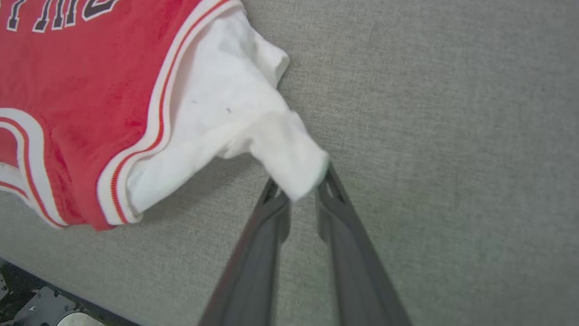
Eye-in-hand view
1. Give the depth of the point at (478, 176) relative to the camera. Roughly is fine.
about 13 cm
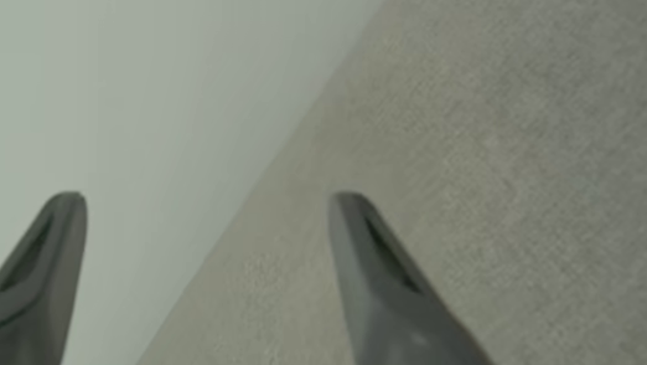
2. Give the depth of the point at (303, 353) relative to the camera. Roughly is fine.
about 30 cm
